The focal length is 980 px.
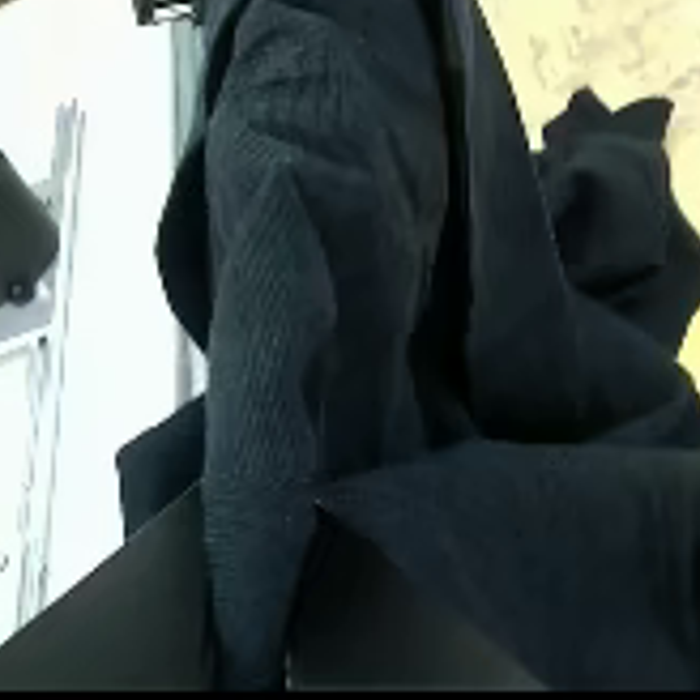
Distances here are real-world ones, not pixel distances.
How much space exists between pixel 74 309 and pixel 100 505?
0.18 metres

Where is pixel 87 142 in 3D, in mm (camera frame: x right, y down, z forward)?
(-223, -177, 822)

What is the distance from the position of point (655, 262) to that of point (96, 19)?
0.72 m

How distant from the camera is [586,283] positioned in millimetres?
457

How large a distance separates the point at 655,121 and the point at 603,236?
0.477ft

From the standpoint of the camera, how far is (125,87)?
0.87 meters

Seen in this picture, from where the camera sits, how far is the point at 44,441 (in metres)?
0.58

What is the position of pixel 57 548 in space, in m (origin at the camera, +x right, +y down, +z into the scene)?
(-0.161, 0.109, 0.522)

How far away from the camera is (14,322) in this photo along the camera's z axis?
26.38 inches

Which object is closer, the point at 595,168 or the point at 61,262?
the point at 595,168

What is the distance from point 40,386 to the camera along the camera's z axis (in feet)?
2.03

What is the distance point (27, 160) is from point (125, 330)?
0.962ft

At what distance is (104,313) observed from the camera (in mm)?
652

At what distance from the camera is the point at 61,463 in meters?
0.57

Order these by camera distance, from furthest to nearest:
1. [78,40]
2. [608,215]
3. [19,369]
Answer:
1. [78,40]
2. [19,369]
3. [608,215]

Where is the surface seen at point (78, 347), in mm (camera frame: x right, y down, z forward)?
(-180, -2, 636)

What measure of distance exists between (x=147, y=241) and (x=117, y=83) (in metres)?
0.25

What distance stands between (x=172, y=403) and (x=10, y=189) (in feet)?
0.70

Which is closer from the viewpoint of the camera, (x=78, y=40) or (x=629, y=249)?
(x=629, y=249)

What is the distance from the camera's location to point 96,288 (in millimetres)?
675

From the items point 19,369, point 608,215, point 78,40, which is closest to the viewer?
point 608,215

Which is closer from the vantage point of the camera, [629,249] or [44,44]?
[629,249]

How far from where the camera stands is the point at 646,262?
460mm
